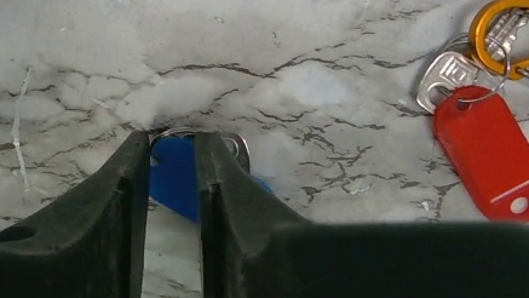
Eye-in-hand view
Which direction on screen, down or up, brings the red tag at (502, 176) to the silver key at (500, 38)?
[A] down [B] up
B
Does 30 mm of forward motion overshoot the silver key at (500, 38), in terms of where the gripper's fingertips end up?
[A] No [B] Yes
B
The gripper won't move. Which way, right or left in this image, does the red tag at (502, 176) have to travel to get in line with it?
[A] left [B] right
A
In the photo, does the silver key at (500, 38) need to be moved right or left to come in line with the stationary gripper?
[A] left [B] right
A
